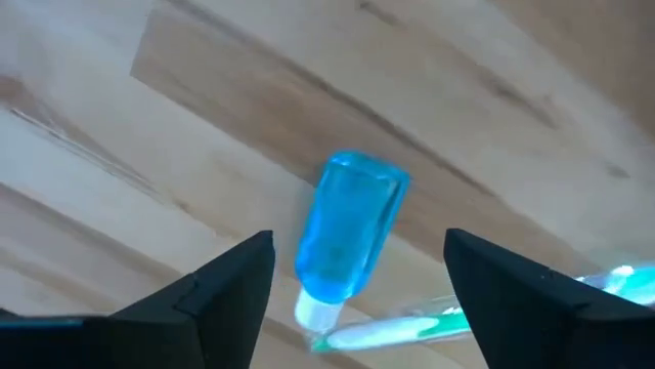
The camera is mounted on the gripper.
Can you tell me which is farther away, the surface at (x=127, y=168) or the surface at (x=552, y=284)? Return JSON. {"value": "surface at (x=127, y=168)"}
How far does the camera sit from the surface at (x=558, y=329), in centimeters? No need to be exact. Return JSON. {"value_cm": 6}
Tell me how far into the scene the surface at (x=484, y=124) sits, measured from the camera. In centimeters, please. No need to be exact. Return JSON. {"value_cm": 14}
What distance is the surface at (x=440, y=117) from the camera at, in centimeters? No need to be exact. Return JSON. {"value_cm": 13}
Under 24 cm from the camera, the surface at (x=556, y=120)? Return JSON. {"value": true}
What is the depth value of the surface at (x=147, y=148), in centimeters? No need to be exact. Return JSON. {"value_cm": 15}
